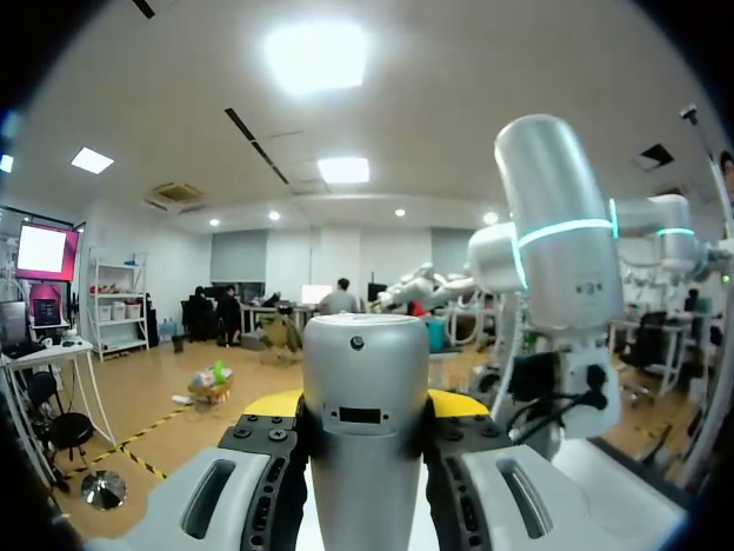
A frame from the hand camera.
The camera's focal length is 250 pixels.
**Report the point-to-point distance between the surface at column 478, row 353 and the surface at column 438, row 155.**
The segment joining the surface at column 478, row 353 and the surface at column 438, row 155 has a length of 10.5 ft.

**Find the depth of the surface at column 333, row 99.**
From where the picture was taken, the surface at column 333, row 99 is about 5.5 ft away.

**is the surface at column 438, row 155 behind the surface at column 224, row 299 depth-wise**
no

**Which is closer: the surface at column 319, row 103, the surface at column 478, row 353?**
From the camera's viewpoint, the closer of the surface at column 319, row 103 and the surface at column 478, row 353 is the surface at column 319, row 103.

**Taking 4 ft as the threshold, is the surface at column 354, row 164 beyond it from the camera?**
yes

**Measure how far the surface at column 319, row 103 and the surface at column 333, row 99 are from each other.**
A straight line from the surface at column 319, row 103 to the surface at column 333, row 99 would be 0.4 ft long.

